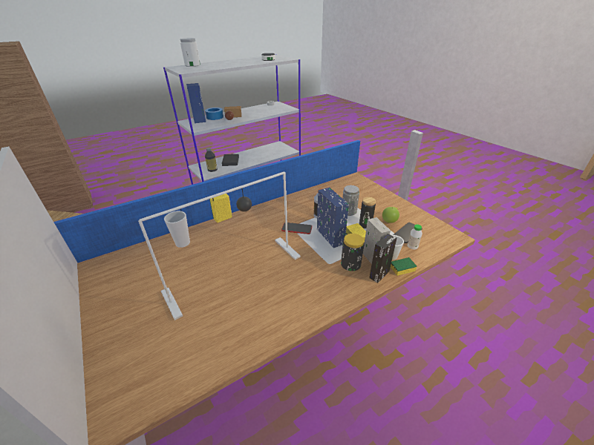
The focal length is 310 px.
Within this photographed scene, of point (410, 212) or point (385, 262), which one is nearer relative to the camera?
point (385, 262)

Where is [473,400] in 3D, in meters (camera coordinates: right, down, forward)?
(0.851, 0.858, 1.484)

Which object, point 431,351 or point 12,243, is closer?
point 12,243

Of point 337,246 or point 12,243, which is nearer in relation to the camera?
point 12,243

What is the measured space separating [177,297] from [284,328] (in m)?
0.434

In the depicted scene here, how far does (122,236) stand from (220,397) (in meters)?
0.905

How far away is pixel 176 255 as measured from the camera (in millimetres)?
1368

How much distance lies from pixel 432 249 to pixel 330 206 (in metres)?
0.508

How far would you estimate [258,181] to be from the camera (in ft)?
3.643

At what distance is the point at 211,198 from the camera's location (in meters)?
1.055

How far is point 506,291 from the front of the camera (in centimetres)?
202.6

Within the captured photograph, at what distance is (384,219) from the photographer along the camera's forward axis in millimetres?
1535

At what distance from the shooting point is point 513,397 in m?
1.490

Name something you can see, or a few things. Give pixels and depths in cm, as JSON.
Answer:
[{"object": "sponge", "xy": [403, 266], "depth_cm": 125.2}, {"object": "cup", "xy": [178, 228], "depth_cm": 95.7}, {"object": "ball", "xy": [243, 204], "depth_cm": 110.0}, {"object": "jar", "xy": [367, 211], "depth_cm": 144.5}]

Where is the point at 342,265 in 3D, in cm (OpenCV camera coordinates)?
(19.0, 18.1, 128.2)

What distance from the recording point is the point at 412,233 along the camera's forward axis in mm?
1347

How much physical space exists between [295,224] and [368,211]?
1.187 feet

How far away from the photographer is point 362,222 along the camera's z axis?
1.492 metres
